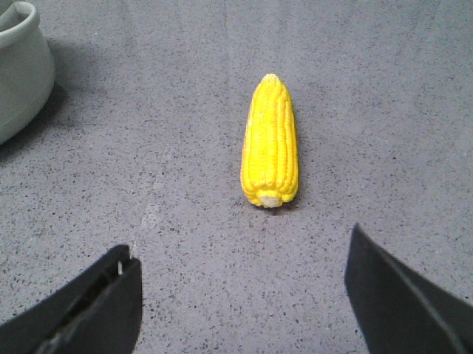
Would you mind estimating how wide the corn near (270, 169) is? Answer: 4.7 centimeters.
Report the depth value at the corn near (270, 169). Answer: 30.6 centimeters.
